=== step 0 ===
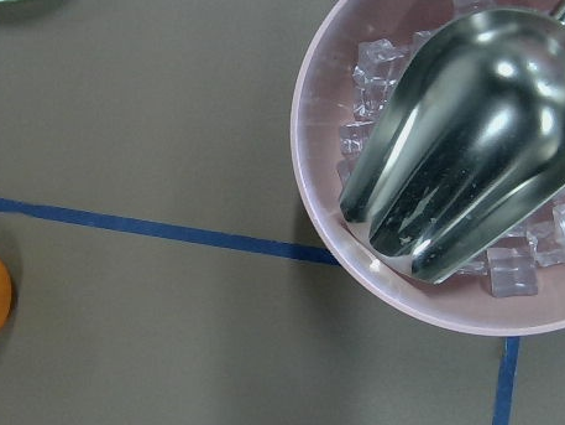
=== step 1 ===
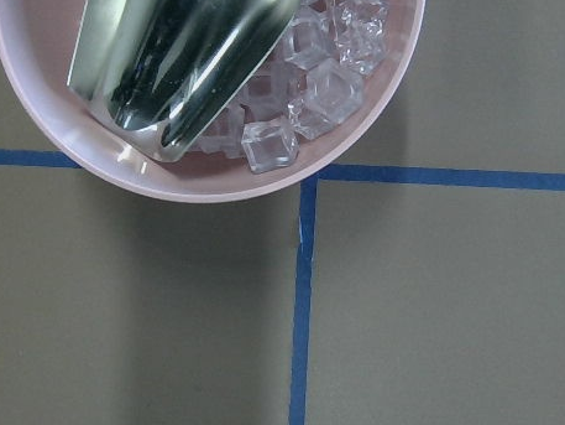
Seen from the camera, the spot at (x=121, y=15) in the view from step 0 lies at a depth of 40.9 cm.
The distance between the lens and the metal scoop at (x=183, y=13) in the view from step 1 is 27.2 cm.
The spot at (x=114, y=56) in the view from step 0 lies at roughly 40.9 cm from the camera.
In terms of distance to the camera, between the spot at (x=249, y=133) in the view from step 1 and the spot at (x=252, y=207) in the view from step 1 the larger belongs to the spot at (x=252, y=207) in the view from step 1.
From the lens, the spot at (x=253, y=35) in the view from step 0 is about 39.4 cm away.
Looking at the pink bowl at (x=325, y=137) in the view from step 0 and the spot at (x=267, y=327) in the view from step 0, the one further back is the spot at (x=267, y=327) in the view from step 0.
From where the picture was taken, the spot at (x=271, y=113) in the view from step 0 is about 39.0 cm away.
